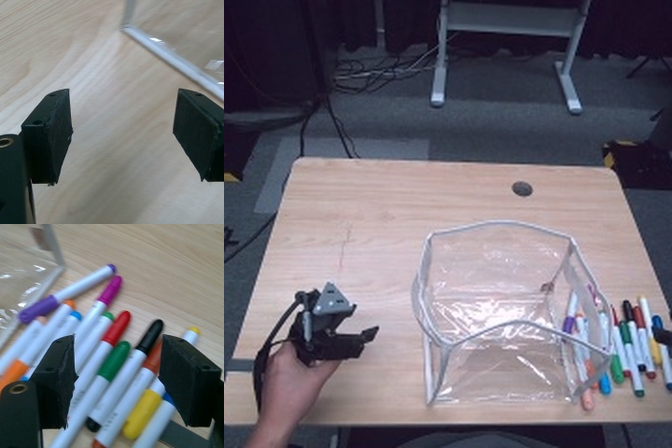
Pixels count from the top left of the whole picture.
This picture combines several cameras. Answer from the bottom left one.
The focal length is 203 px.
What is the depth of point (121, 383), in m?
0.196
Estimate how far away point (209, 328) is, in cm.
23.6
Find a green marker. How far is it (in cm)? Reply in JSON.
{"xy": [108, 366], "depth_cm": 20.1}
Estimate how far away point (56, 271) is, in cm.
26.4
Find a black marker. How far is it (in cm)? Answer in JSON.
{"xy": [136, 352], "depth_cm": 20.6}
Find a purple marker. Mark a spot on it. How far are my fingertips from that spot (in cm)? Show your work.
Where the fingertips would meet: at (116, 351), depth: about 11.2 cm
Purple marker: at (64, 294), depth: about 23.7 cm
Forward = object depth - fingertip depth = 23.7 - 11.2 = 12.5 cm
Right of the fingertips: about -5.1 cm
Down from the fingertips: about -5.8 cm
Total distance = sqrt(forward^2 + right^2 + down^2) = sqrt(12.5^2 + (-5.1)^2 + (-5.8)^2) = 14.7 cm
